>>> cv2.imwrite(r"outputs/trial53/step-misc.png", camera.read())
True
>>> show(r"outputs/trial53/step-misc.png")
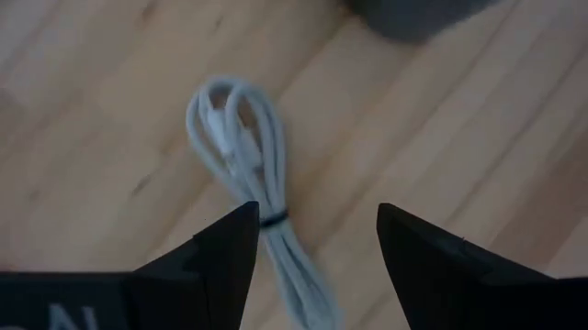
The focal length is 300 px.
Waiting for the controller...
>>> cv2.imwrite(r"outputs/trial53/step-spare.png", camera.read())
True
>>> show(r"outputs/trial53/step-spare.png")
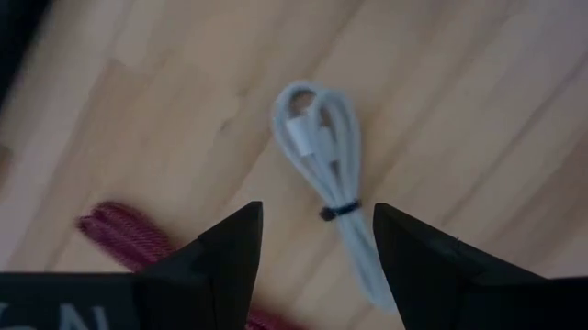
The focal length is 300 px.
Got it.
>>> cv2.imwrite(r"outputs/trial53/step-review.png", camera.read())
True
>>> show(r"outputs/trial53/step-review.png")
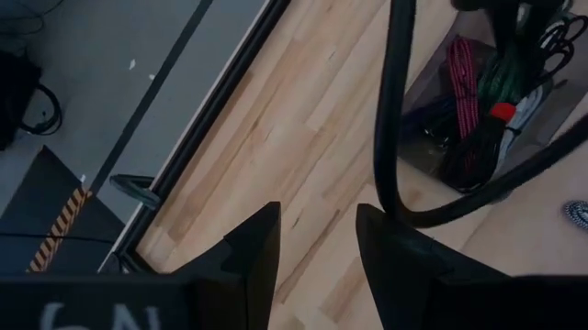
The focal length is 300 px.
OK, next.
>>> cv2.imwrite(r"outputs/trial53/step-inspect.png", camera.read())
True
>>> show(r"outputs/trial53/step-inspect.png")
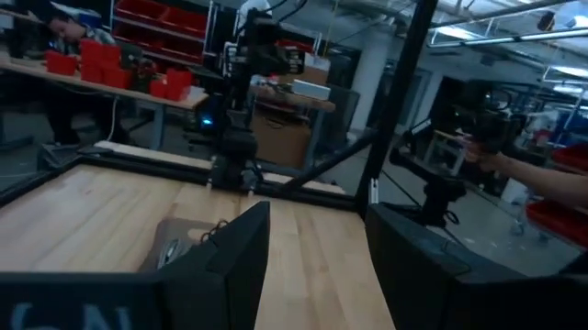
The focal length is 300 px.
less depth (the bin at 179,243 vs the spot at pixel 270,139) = bin at 179,243
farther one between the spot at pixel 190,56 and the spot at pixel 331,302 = spot at pixel 190,56
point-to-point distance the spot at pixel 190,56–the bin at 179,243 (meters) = 4.299
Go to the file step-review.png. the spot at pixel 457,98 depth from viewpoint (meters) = 0.343
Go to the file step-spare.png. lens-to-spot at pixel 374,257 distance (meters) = 0.150
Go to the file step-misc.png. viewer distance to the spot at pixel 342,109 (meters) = 0.130
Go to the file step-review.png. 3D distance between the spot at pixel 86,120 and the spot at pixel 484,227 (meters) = 2.112
